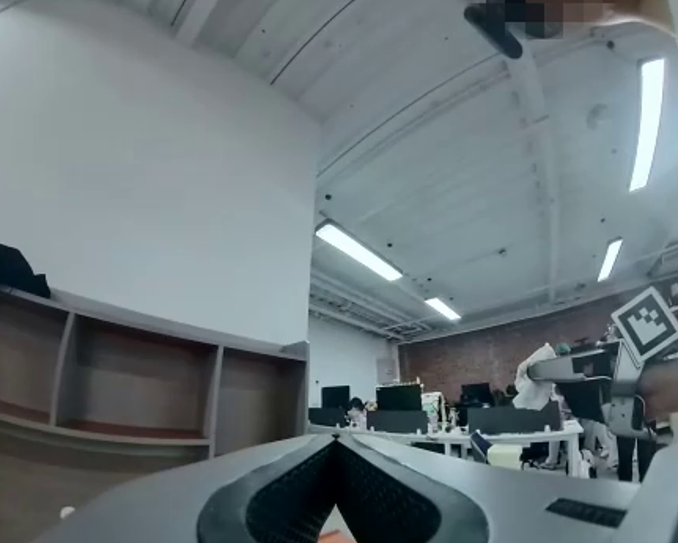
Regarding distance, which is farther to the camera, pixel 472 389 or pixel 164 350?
pixel 472 389

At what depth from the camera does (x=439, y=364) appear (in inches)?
185.45

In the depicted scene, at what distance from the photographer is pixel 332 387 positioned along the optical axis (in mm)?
3244

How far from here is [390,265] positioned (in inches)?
97.45

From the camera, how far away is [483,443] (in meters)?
1.43

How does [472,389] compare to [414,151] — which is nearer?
[414,151]

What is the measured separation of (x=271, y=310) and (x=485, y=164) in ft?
6.92

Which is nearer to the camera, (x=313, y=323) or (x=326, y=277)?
(x=326, y=277)

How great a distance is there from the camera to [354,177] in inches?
80.44

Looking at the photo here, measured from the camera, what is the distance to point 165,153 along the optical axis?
2.188 feet

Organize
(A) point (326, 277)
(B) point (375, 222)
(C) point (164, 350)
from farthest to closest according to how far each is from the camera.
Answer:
(A) point (326, 277), (B) point (375, 222), (C) point (164, 350)

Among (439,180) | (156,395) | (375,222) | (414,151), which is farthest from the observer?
(375,222)

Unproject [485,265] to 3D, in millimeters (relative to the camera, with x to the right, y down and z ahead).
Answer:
(2138, -150, 3184)

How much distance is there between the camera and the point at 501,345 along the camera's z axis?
4106 millimetres

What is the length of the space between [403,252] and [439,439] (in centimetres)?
220.8

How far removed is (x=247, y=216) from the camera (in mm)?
836

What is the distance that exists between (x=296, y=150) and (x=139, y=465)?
4.688 ft

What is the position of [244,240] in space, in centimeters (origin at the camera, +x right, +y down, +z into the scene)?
(-32.3, -11.5, 79.0)

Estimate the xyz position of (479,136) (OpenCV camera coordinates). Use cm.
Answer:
(106.4, -108.2, 161.0)

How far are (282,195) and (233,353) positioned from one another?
0.71 meters

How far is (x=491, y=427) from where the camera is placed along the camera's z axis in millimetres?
1586

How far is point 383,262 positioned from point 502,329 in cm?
368.1

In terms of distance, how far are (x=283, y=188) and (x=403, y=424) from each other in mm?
2473
